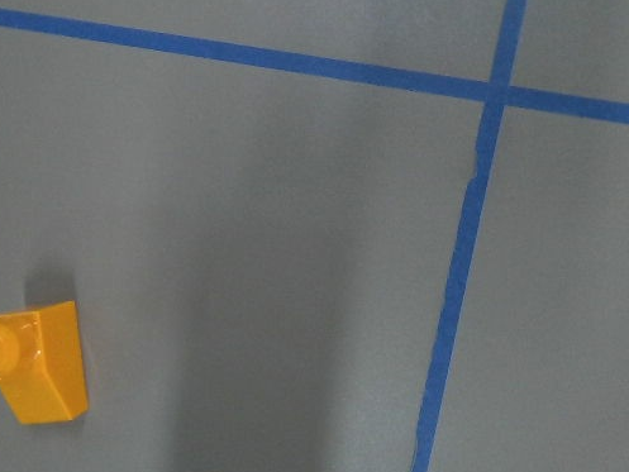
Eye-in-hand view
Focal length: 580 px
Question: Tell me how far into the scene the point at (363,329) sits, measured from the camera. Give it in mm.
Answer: About 312 millimetres from the camera.

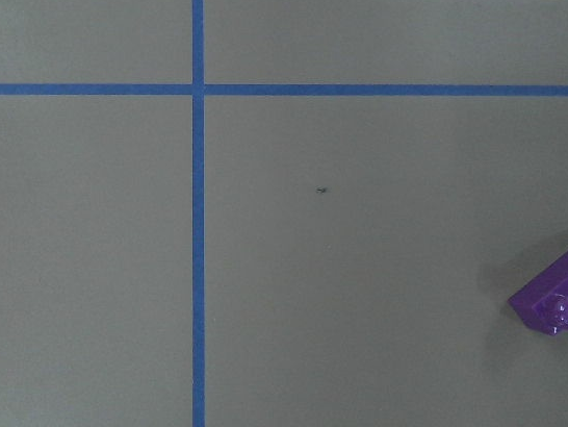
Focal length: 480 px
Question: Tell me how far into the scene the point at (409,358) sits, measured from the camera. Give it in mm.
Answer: About 414 millimetres from the camera.

